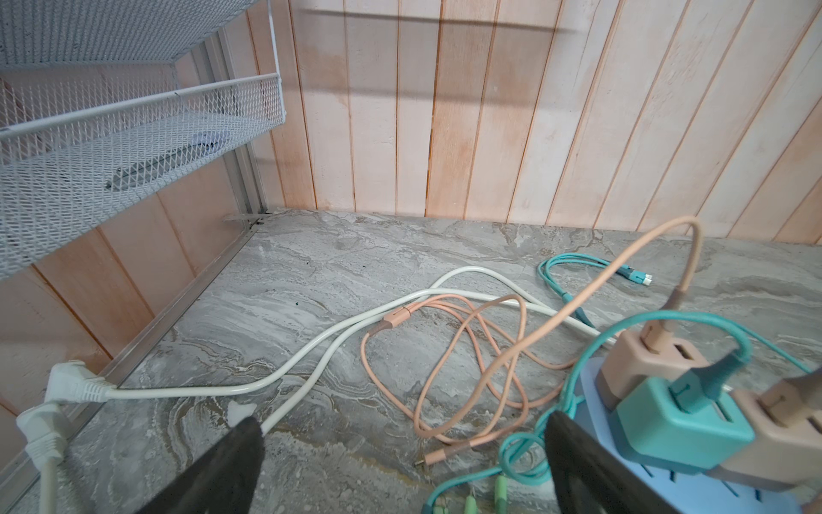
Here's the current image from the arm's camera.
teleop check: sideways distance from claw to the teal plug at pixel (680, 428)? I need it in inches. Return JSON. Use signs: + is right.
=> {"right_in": 5.3}
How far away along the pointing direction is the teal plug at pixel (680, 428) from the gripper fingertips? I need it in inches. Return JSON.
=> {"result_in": 1.1}
